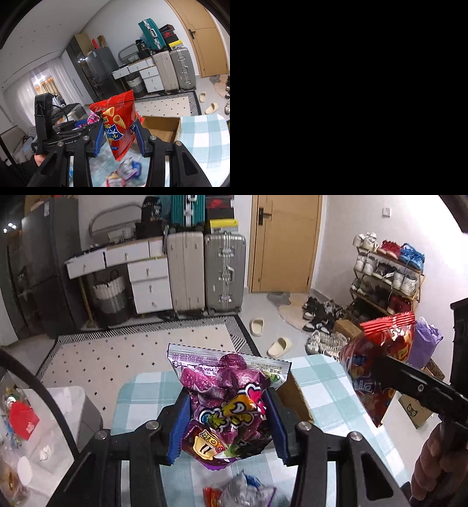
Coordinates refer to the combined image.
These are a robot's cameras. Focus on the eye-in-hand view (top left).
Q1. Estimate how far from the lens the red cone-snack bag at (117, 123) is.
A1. 0.10 m

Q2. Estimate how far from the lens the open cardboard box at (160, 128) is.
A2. 0.44 m

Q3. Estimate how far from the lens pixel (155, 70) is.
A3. 1.60 m

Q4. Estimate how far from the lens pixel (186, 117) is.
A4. 0.42 m

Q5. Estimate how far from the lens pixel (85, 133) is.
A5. 0.16 m

